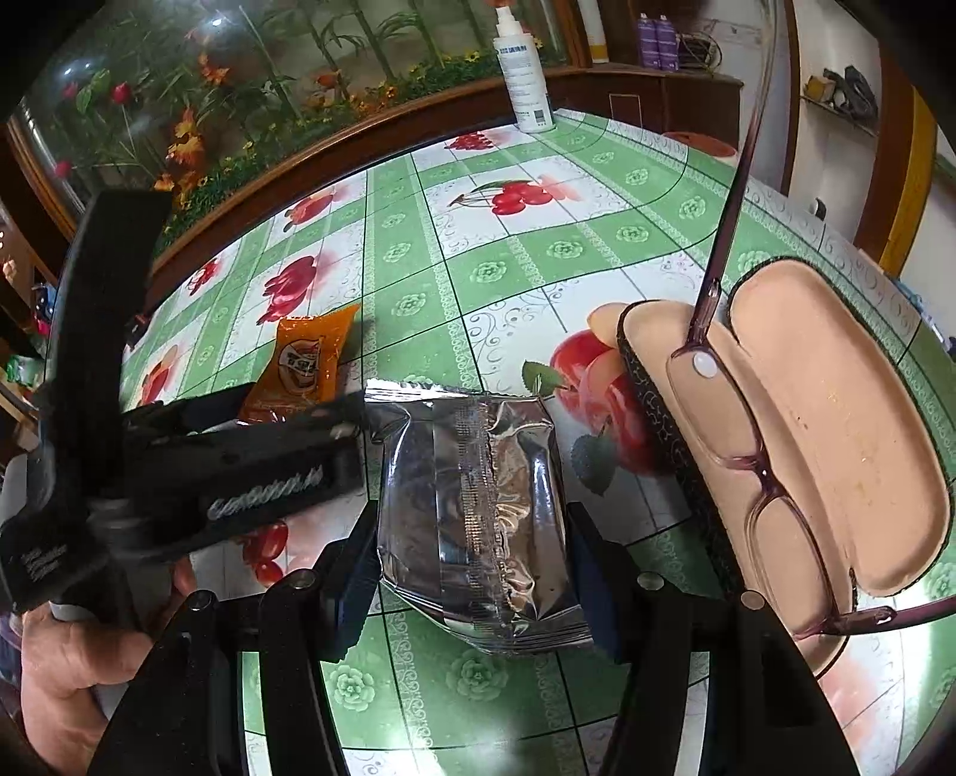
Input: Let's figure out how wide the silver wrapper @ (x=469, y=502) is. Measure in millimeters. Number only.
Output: 56
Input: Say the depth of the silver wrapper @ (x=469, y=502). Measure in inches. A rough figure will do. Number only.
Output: 4
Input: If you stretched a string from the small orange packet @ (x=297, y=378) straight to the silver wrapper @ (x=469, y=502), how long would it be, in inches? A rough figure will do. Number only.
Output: 5
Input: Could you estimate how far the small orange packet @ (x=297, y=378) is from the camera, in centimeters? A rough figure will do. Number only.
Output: 18
